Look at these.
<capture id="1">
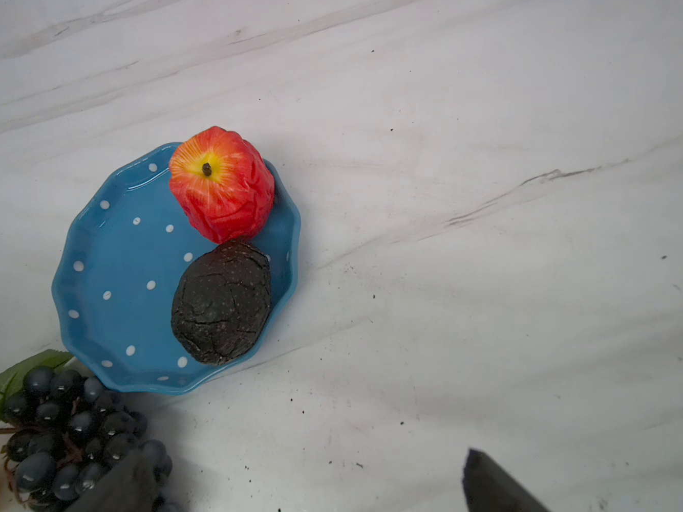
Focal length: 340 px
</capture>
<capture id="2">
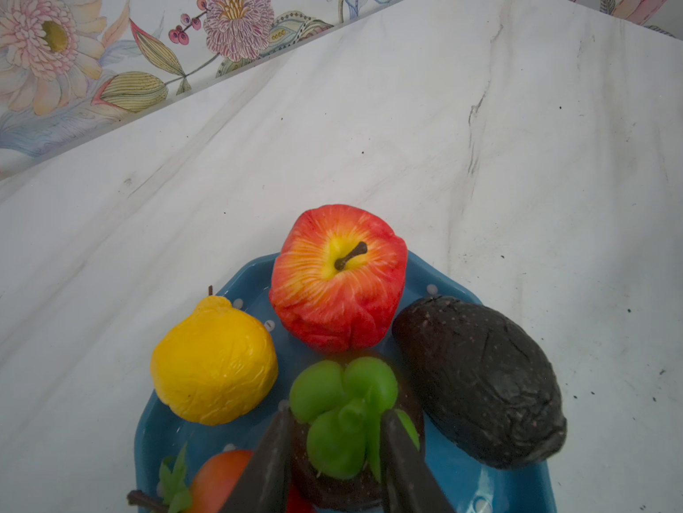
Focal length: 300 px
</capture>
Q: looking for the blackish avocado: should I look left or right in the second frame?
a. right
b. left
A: a. right
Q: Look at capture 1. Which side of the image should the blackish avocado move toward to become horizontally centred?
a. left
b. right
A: b. right
